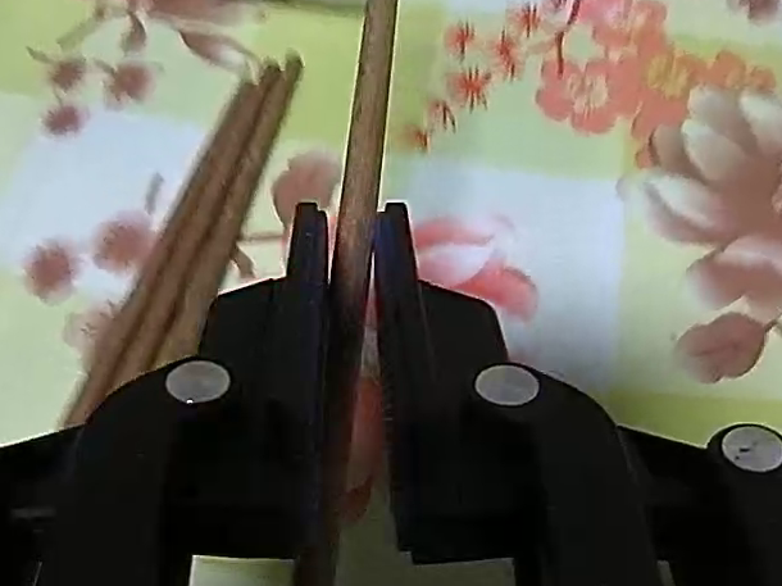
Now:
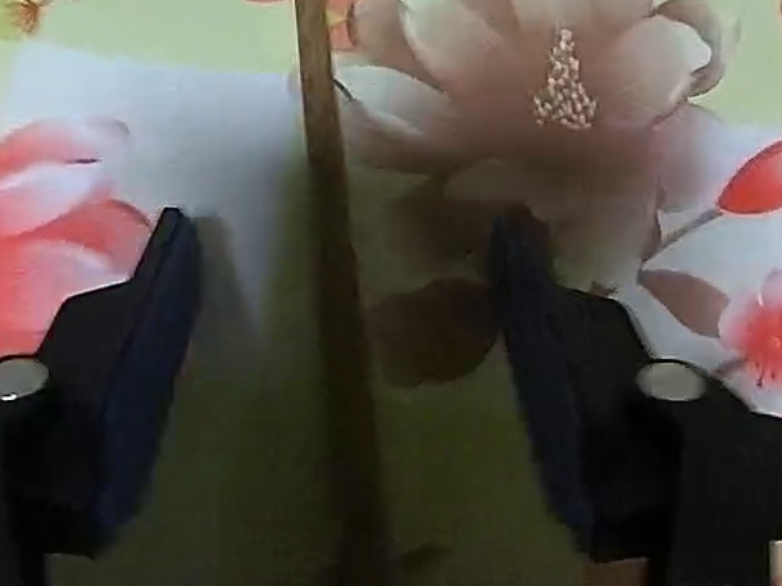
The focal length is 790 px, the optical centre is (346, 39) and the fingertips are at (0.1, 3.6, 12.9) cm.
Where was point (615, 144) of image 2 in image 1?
out of view
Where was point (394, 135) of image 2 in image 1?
[689, 221]
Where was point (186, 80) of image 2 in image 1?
[544, 186]
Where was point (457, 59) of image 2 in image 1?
[722, 171]
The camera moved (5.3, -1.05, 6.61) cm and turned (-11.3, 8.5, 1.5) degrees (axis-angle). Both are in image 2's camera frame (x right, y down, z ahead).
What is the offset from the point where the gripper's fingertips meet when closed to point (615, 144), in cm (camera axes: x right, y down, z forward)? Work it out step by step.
In image 1: out of view, so can't triangulate
Estimated depth ≈ 14.2 cm
Right of the camera ≈ 5.1 cm
Down from the camera ≈ 2.0 cm
Offset = (right, down, depth) - fingertips = (5.1, 2.0, 14.2) - (0.1, 3.6, 12.9) = (5.0, -1.6, 1.3) cm
Would closing now pinch that exact spot? no
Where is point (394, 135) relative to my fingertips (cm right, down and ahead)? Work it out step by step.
In image 1: (689, 221)
Lens distortion: too large to triangulate
Estimated depth ≈ 14.2 cm
Right of the camera = (x - centre x) × depth / focal length = (394 - 346) × 14.2 / 790 = 0.9 cm
Down from the camera = (y - centre y) × depth / focal length = (135 - 39) × 14.2 / 790 = 1.7 cm
Offset = (right, down, depth) - fingertips = (0.9, 1.7, 14.2) - (0.1, 3.6, 12.9) = (0.8, -1.9, 1.3) cm
Would closing now pinch that exact spot? no
